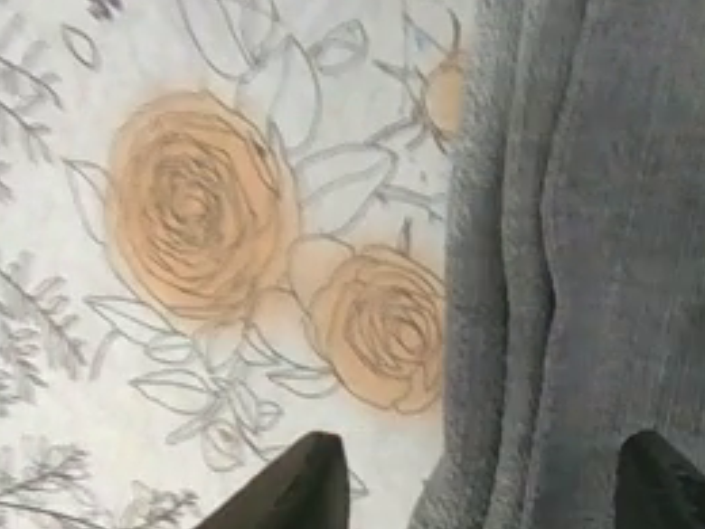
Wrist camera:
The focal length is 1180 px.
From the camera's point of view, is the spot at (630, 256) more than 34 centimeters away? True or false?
false

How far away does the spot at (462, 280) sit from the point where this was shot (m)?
Around 0.168 meters.

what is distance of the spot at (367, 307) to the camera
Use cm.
Looks like 18.9 centimeters.

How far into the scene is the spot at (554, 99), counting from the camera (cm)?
The camera is 15.5 centimeters from the spot at (554, 99).

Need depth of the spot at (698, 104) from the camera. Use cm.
14.6 centimeters.

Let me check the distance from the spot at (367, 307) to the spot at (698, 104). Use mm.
I get 66 millimeters.

